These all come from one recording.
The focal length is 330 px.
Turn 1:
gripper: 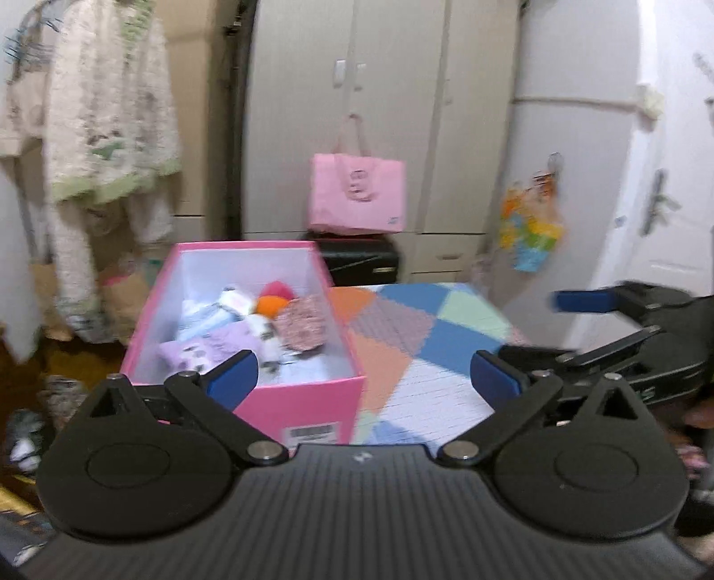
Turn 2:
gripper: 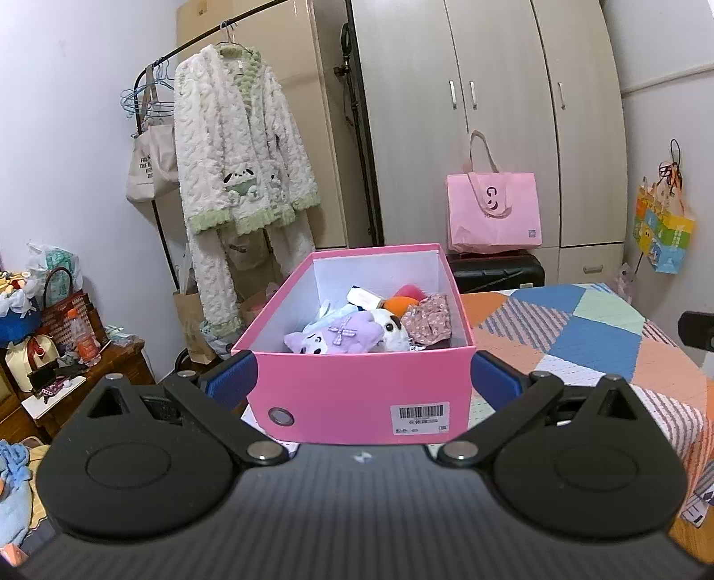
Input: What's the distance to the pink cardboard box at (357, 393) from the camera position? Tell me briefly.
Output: Depth: 0.261 metres.
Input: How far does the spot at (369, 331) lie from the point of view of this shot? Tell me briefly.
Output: It's roughly 0.333 metres from the lens.
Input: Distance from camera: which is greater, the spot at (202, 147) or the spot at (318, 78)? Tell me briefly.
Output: Looks like the spot at (318, 78).
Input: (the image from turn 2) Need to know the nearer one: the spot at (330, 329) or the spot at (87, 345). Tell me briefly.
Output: The spot at (330, 329) is closer.
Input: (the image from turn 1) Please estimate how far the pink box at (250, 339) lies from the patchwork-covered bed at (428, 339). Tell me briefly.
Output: approx 0.274 metres
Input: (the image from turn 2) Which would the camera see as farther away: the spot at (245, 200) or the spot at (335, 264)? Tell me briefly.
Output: The spot at (245, 200), it's more distant.
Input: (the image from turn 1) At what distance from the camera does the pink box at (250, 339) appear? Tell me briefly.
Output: 0.319 metres.
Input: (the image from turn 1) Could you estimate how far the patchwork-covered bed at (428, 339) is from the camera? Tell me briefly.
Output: Depth: 0.489 metres.
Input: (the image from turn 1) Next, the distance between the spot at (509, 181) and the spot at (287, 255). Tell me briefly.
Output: Around 1.122 metres.
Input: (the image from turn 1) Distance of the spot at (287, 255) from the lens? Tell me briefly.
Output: Around 0.484 metres.
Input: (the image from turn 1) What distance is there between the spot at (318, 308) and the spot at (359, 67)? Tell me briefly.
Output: Looks like 0.943 metres.
